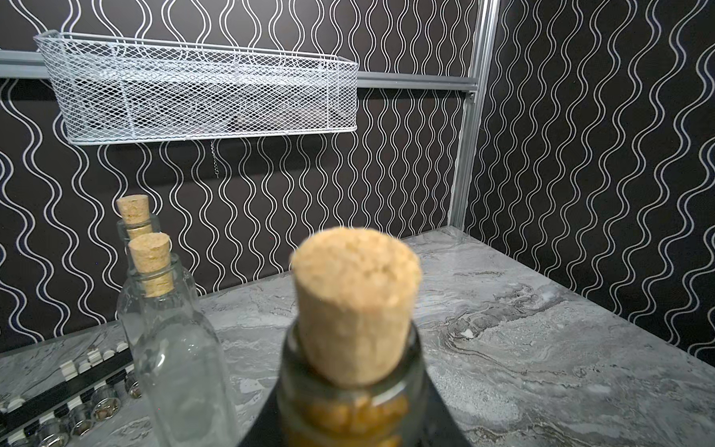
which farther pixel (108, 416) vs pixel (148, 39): pixel (148, 39)
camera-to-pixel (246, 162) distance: 54.1 cm
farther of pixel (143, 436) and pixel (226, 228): pixel (226, 228)
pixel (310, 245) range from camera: 5.6 cm
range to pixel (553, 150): 61.3 cm
